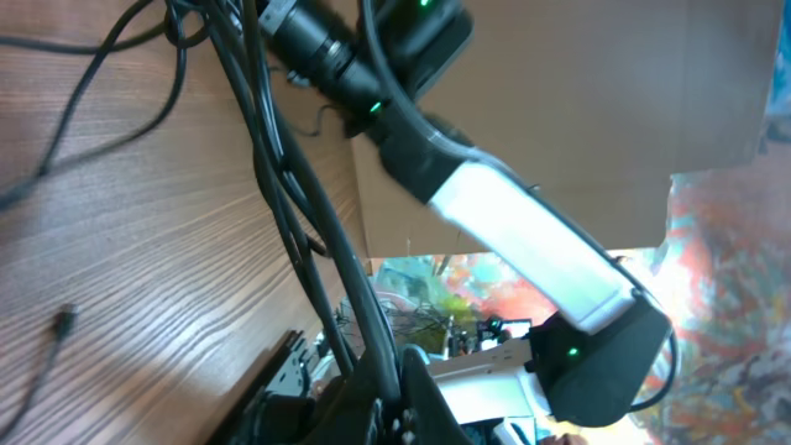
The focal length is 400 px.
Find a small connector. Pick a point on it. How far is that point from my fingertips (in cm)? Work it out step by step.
Where the fingertips would meet: at (392, 365), depth ≈ 9.5 cm
Small connector: at (67, 315), depth ≈ 29.4 cm
Ahead = object depth - fingertip depth = 29.4 - 9.5 = 19.9 cm
Right of the fingertips ≈ -24.3 cm
Down from the fingertips ≈ 3.5 cm
Straight-line distance = √(ahead² + right² + down²) = √(19.9² + (-24.3)² + 3.5²) = 31.6 cm
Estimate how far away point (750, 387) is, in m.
2.386
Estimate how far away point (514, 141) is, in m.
0.829
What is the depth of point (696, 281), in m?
2.253
